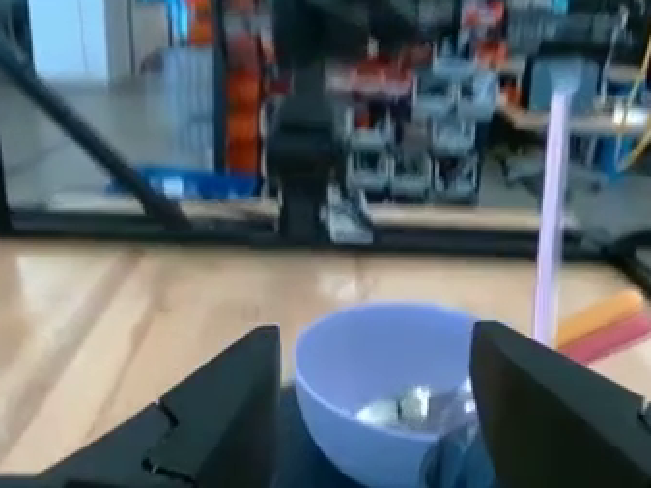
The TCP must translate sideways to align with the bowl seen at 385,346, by 38 mm right.
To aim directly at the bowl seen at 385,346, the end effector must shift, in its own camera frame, down.
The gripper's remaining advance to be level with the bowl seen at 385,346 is 285 mm.
